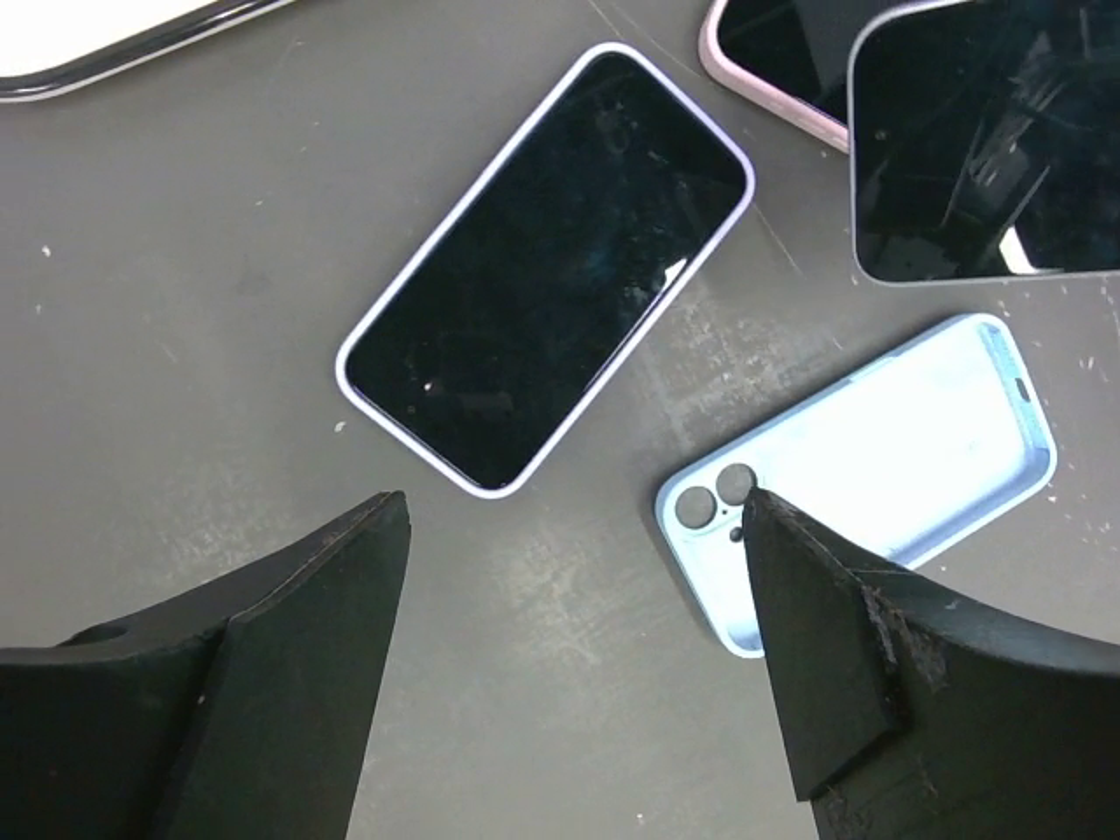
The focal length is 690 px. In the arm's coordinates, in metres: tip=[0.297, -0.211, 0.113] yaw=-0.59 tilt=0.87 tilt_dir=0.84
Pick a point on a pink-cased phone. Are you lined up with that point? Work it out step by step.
Pink-cased phone: at (721, 69)
Where the gripper would land if it went straight down: (537, 474)
Offset right in the picture: about 0.065 m
Offset up in the picture: about 0.141 m
Picture right, in the arm's axes = (cos(yaw), sin(yaw)) = (cos(-0.59), sin(-0.59)) = (0.831, -0.556)
Picture up, in the arm's axes = (-sin(yaw), cos(yaw)) = (0.556, 0.831)
Move = offset right * picture right + offset up * picture up = 0.065 * (0.831, -0.556) + 0.141 * (0.556, 0.831) = (0.132, 0.081) m
Target = tip + move = (0.297, -0.211) + (0.132, 0.081) = (0.429, -0.130) m
Length of the move = sqrt(0.132^2 + 0.081^2) = 0.155 m
Lined up (within 0.02 m)? 0.155 >= 0.02, so no
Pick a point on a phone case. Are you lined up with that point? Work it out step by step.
Phone case: at (931, 441)
Where the gripper would land if it went straight down: (537, 474)
Offset right in the picture: about 0.154 m
Offset up in the picture: about 0.008 m
Picture right, in the arm's axes = (cos(yaw), sin(yaw)) = (cos(-0.59), sin(-0.59)) = (0.831, -0.556)
Picture up, in the arm's axes = (-sin(yaw), cos(yaw)) = (0.556, 0.831)
Move = offset right * picture right + offset up * picture up = 0.154 * (0.831, -0.556) + 0.008 * (0.556, 0.831) = (0.132, -0.079) m
Target = tip + move = (0.297, -0.211) + (0.132, -0.079) = (0.429, -0.290) m
Length of the move = sqrt(0.132^2 + (-0.079)^2) = 0.154 m
Lined up (within 0.02 m)? 0.154 >= 0.02, so no
